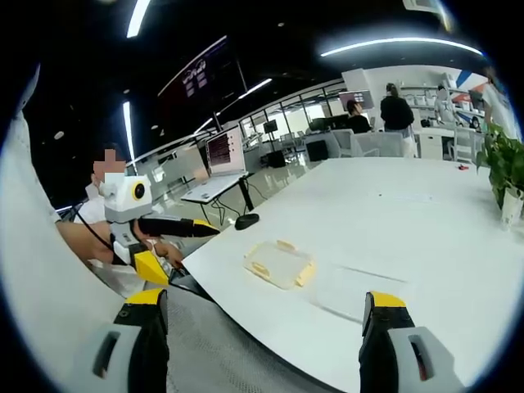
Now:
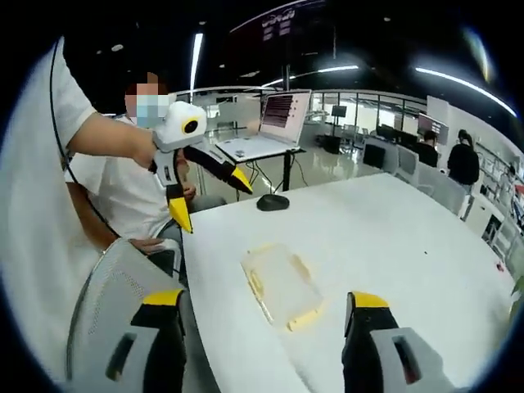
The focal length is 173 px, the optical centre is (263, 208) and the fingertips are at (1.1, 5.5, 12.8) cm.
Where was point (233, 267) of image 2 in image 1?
[239, 271]
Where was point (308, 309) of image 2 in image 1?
[304, 266]
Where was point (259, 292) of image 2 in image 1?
[266, 274]
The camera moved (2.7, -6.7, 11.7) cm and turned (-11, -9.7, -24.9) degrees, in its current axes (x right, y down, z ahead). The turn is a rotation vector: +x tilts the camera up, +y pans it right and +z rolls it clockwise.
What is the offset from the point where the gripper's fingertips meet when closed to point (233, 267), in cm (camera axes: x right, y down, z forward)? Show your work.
Match in image 1: (239, 271)
Lens distortion: small
Without the rotation = (239, 271) rotated by (11, 9.7, 24.9) degrees = (252, 227)
Disparity in y = 227 - 267 = -40 px
Pixels from centre = 227 - 208 = 19 px
Depth = (focal length × move down - pixels from centre × move ahead) / disparity = (173 × (-6.7) - 19 × 11.7) / (-40) = (-1159.1 - 222.3) / (-40) = -1381.4 / (-40) = 34.5 cm
Right of the camera ≈ -6.2 cm
Down from the camera ≈ 12.4 cm
From the fingertips = (right, down, depth) - fingertips = (-6.2, 12.4, 34.5) - (1.1, 5.5, 12.8) = (-7.3, 6.9, 21.7) cm
Would the fingertips close on that exact spot? no
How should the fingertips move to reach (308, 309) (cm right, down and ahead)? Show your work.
Match in image 1: (304, 266)
Lens distortion: too large to triangulate
Depth ≈ 25.5 cm
Right of the camera ≈ 7.9 cm
Down from the camera ≈ 17.5 cm
From the fingertips = (right, down, depth) - fingertips = (7.9, 17.5, 25.5) - (1.1, 5.5, 12.8) = (6.8, 12.0, 12.7) cm
Would the fingertips close on that exact spot? no
